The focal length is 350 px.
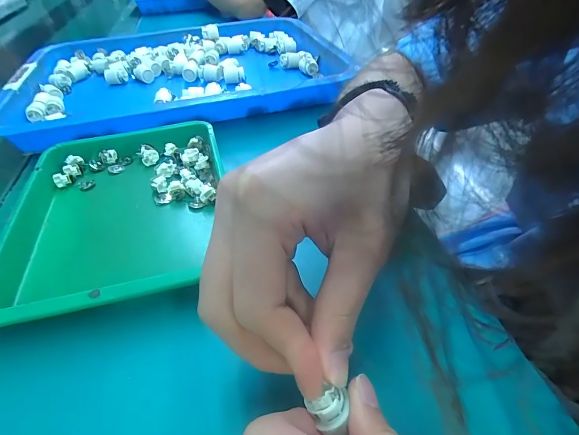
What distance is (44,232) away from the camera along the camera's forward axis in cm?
28.2

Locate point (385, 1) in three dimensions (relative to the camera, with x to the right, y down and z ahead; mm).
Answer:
(240, -540, 907)

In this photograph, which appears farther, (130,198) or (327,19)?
(327,19)

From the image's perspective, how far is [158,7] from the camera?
2.683 ft

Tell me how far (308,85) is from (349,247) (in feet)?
0.95

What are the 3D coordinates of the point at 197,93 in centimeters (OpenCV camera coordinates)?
(-11.3, -14.9, 42.2)

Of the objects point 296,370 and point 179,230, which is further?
point 179,230

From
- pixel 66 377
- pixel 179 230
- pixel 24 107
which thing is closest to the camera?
pixel 66 377

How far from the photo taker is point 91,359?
199 mm

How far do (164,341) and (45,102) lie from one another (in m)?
0.37

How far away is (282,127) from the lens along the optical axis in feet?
1.47

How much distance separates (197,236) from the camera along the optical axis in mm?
269

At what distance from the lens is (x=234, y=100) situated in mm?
381

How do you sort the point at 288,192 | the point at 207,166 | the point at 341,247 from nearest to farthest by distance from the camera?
the point at 288,192 → the point at 341,247 → the point at 207,166

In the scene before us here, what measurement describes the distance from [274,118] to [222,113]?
0.07 meters

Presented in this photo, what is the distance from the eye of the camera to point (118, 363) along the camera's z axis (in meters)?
0.20

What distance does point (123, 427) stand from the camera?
186 millimetres

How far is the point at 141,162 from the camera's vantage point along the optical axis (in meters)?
0.34

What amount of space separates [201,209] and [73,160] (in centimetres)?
14.8

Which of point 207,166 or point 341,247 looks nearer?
point 341,247

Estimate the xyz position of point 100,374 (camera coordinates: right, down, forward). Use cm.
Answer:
(-11.1, 9.2, 19.6)

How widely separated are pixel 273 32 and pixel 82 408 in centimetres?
59.4

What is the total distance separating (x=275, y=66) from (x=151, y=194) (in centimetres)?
31.6
